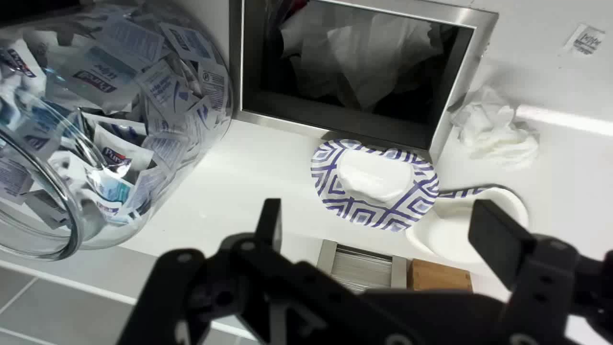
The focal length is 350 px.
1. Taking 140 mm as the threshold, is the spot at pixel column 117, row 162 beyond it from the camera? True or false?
true
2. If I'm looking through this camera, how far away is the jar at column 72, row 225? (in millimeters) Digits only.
281
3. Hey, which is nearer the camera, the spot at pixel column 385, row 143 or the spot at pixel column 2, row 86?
spot at pixel column 2, row 86
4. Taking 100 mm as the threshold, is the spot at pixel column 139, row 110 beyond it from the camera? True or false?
true
